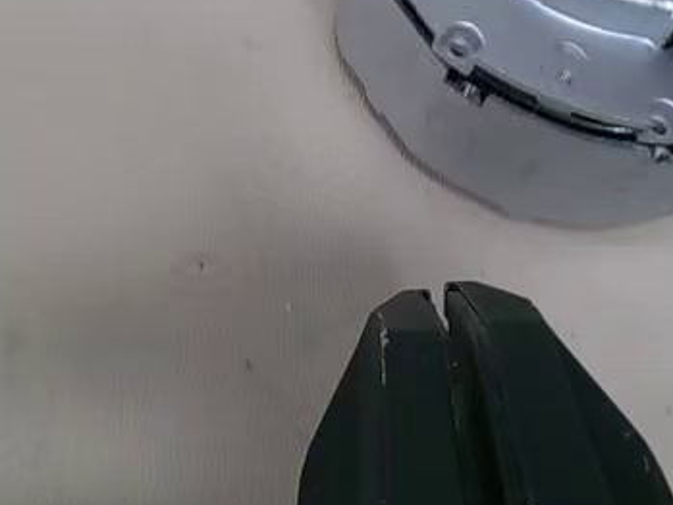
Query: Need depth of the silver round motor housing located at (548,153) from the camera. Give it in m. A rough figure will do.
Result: Depth: 0.12m.
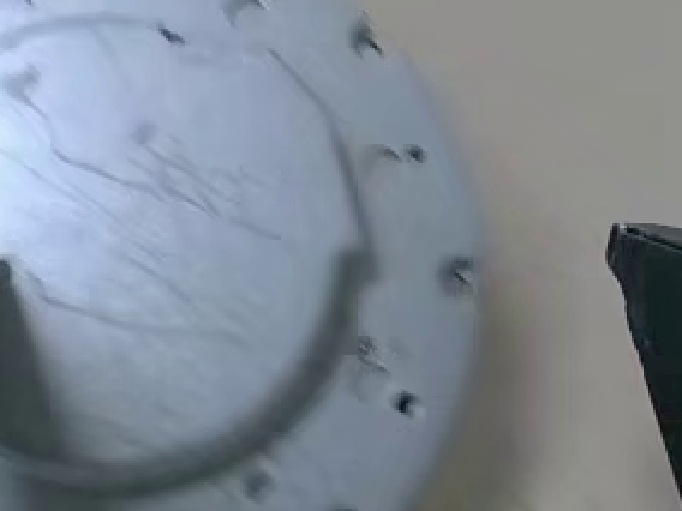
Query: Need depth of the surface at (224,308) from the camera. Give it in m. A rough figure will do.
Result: Depth: 0.10m.
